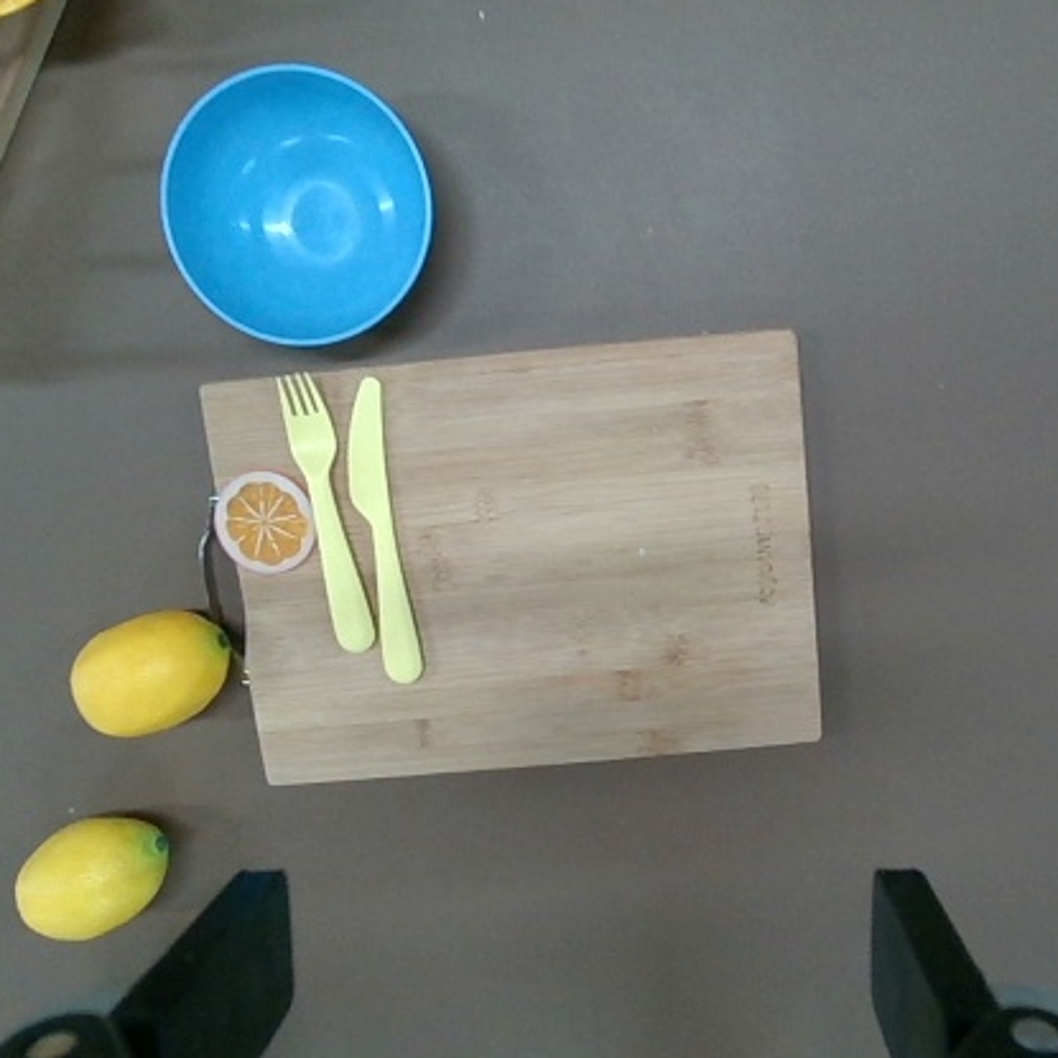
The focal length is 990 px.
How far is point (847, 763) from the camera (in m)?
0.593
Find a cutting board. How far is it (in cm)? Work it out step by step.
Position in the image: (600, 500)
Edges: (241, 581), (810, 536)
Size in pixels = sqrt((810 - 241)^2 + (581 - 536)^2) = 571 px
True size ≈ 32.5 cm
Distance = focal length * true size / size in pixels = 990 * 32.5 / 571 = 56.3 cm
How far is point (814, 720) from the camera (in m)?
0.575
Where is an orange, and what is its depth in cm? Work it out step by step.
Position in the image: (261, 518)
Edges: (263, 472), (263, 572)
Size in pixels = 572 - 472 = 100 px
True size ≈ 5.7 cm
Distance = focal length * true size / size in pixels = 990 * 5.7 / 100 = 56.4 cm
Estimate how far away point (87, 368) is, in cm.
55.5
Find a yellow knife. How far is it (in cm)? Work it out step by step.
Position in the image: (368, 455)
Edges: (357, 390), (402, 682)
Size in pixels = sqrt((402 - 357)^2 + (682 - 390)^2) = 295 px
True size ≈ 16.8 cm
Distance = focal length * true size / size in pixels = 990 * 16.8 / 295 = 56.4 cm
